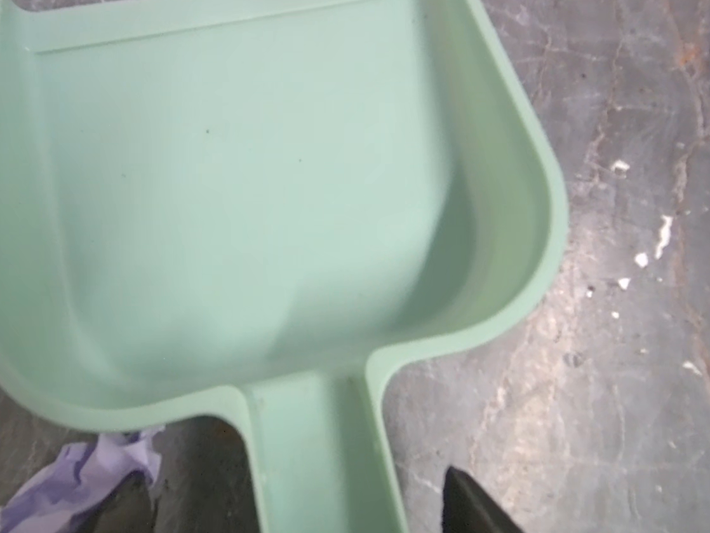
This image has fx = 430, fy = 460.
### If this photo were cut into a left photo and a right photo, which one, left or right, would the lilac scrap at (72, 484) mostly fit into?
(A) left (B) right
A

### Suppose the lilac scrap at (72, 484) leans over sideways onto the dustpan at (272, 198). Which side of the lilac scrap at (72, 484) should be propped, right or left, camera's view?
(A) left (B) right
B

